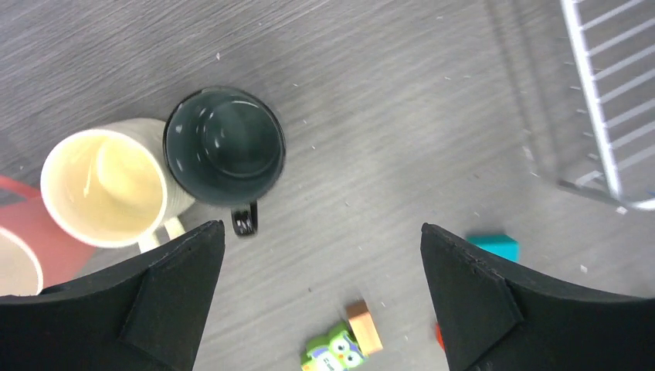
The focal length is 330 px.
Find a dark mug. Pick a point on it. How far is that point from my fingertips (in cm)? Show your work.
Where the fingertips would meet: pixel (321, 227), depth ≈ 14.9 cm
Dark mug: pixel (224, 137), depth ≈ 32.2 cm
Forward = object depth - fingertip depth = 32.2 - 14.9 = 17.3 cm
Right of the fingertips ≈ -9.7 cm
Down from the fingertips ≈ -6.7 cm
Distance = sqrt(forward^2 + right^2 + down^2) = sqrt(17.3^2 + (-9.7)^2 + (-6.7)^2) = 20.9 cm
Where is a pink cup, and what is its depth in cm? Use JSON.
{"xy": [44, 255], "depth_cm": 24.2}
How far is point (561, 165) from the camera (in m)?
0.370
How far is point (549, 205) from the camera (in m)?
0.380
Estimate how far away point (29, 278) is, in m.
0.246
